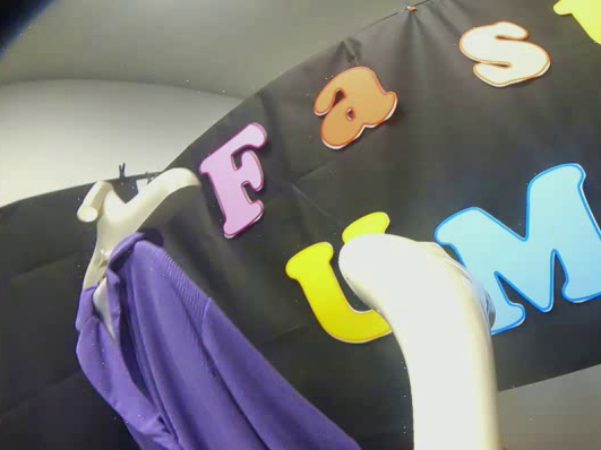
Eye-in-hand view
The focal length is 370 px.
Question: Along the viewing direction, how far away is point (520, 248)? Tell me briefly.
Answer: Depth: 641 mm.

Question: Tell me: point (323, 92) or point (487, 128), which is nearer the camera? Answer in a sentence.
Answer: Point (487, 128) is closest.

Question: For this image, determine the depth of point (568, 356). Tell me briefly.
Answer: About 548 mm.

Question: Which of point (173, 147) and point (177, 387) is at the greater distance from the camera? Tell me briefly.
Answer: Probably point (173, 147).

Question: From where this photo was taken, how far away is point (165, 339)? Tell me briefly.
Answer: Around 367 mm.

